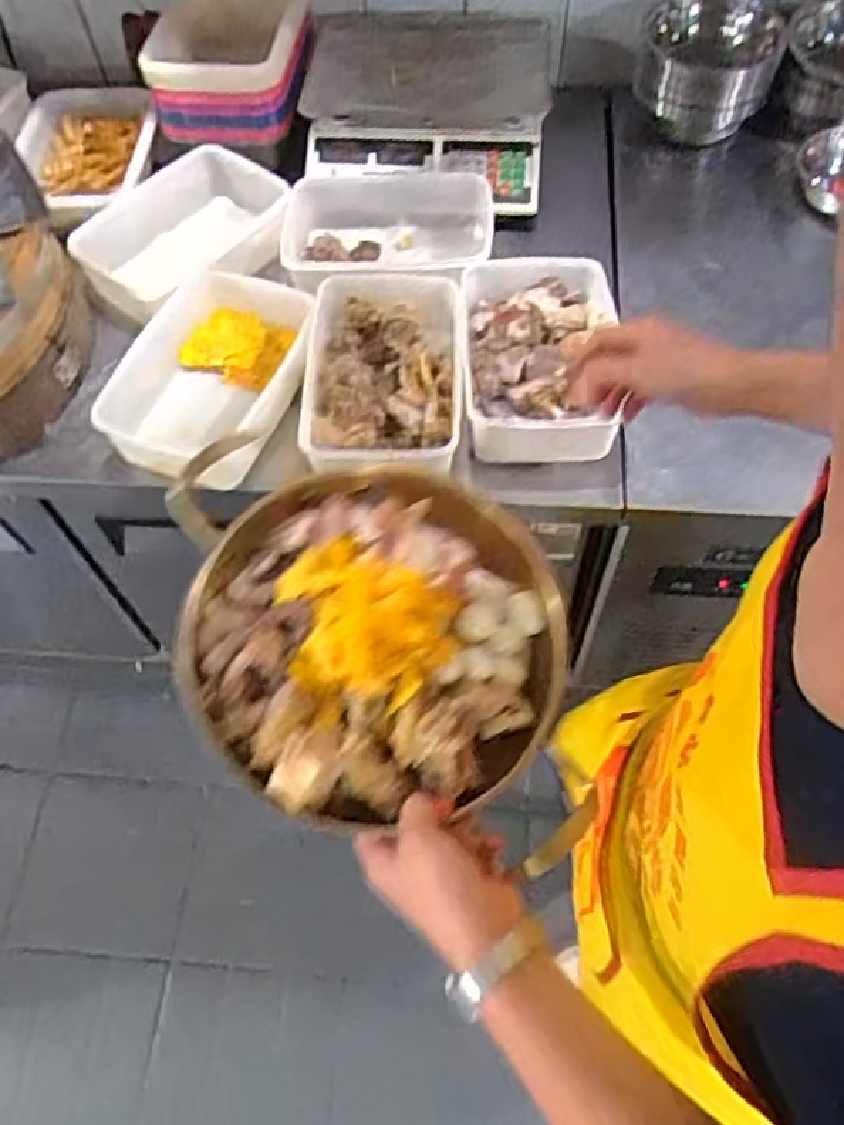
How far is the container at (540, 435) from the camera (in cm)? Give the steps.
Edges: (540, 257), (540, 464)
Real size ≈ 23.8 cm
Size in the image = 464 - 257 = 207 px
Focal length ≈ 820 px
Depth = focal length × real size / size in the image = 820 × 23.8 / 207 = 94.3 cm
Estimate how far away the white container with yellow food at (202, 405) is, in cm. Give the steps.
Edges: (268, 280), (150, 473)
Real size ≈ 26.3 cm
Size in the image = √((268 - 150)² + (473 - 280)²) = 226 px
Depth = focal length × real size / size in the image = 820 × 26.3 / 226 = 95.4 cm
